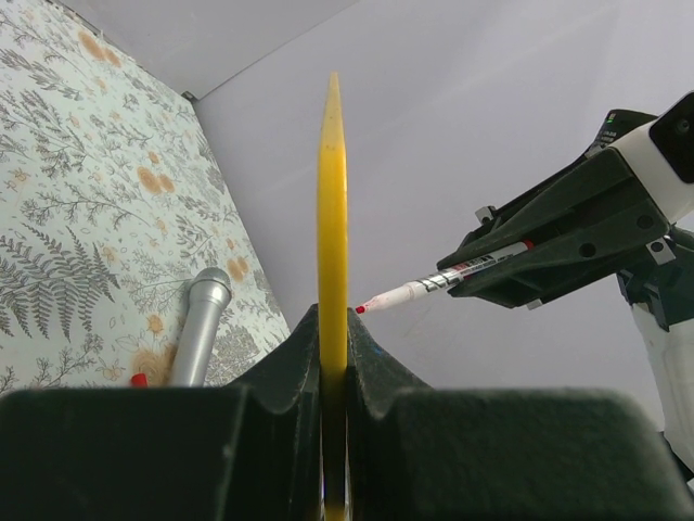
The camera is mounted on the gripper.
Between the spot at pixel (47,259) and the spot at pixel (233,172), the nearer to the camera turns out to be the spot at pixel (47,259).
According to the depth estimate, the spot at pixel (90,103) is 49.3cm from the camera.
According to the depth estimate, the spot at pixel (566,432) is 3.2cm from the camera.
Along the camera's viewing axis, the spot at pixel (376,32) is 77.8cm out.
